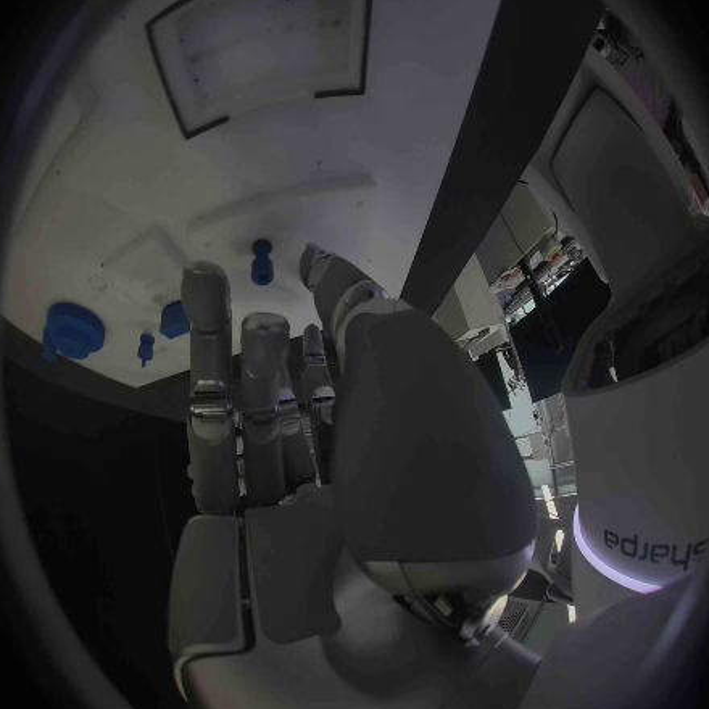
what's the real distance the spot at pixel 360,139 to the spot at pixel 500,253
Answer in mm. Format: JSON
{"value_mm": 1075}
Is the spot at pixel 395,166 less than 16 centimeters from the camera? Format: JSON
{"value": true}
